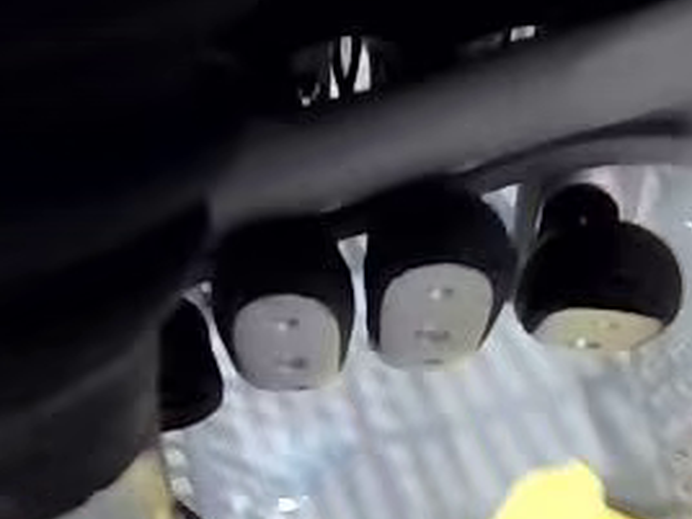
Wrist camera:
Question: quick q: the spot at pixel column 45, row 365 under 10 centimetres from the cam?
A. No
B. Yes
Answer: B

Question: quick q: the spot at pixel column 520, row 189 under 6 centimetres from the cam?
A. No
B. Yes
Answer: A

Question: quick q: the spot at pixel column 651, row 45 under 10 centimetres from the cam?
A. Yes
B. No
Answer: A

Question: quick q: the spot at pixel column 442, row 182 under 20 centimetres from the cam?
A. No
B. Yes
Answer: B

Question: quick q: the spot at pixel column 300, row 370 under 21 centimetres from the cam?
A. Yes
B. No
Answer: A

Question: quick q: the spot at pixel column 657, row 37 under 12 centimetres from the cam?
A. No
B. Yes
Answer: B

